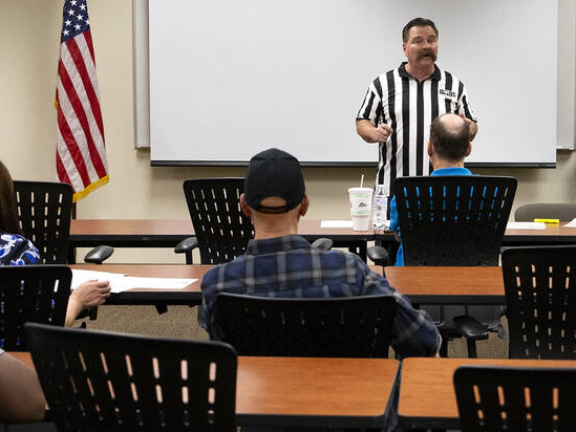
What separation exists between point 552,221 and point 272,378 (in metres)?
3.19

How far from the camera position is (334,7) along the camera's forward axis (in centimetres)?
707

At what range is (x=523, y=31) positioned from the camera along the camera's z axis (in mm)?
6904

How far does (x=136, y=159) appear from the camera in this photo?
7.52m

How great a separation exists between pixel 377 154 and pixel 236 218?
2.92 metres

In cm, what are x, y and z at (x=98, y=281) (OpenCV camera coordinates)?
(-57, 20, 303)

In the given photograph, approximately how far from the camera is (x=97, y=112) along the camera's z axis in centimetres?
717

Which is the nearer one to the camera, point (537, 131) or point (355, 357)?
point (355, 357)

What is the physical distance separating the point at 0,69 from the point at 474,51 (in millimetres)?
3518

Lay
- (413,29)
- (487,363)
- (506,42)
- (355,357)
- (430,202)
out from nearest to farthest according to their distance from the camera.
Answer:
(487,363)
(355,357)
(430,202)
(413,29)
(506,42)

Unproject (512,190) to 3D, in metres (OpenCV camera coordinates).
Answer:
(0.93, -0.11, 4.03)

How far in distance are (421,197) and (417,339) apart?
1.67 m

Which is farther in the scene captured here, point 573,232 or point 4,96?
point 4,96

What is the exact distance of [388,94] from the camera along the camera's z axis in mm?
5640

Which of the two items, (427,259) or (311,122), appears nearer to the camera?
(427,259)

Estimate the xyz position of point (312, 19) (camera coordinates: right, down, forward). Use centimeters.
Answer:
(18, -142, 709)

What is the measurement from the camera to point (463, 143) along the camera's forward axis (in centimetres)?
431

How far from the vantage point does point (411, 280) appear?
350 cm

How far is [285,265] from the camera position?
8.18 ft

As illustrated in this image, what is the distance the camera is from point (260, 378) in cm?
227

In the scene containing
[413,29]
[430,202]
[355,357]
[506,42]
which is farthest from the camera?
[506,42]

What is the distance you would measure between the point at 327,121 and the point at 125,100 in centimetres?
153

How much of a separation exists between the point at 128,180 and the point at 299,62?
5.19 feet
